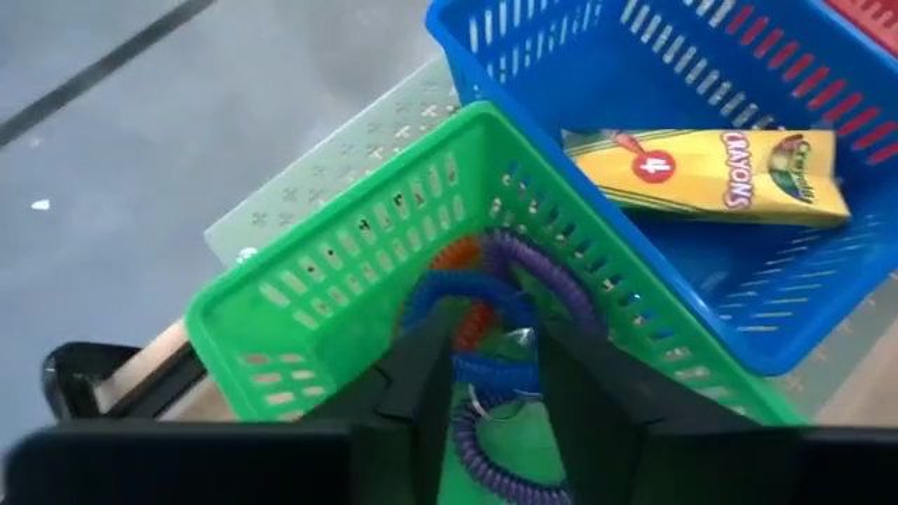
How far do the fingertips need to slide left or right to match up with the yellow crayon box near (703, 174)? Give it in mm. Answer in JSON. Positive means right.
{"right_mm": 82}

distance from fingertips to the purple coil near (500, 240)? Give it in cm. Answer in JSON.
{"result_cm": 6.3}

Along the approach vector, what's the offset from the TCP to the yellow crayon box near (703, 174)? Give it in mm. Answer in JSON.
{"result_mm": 69}

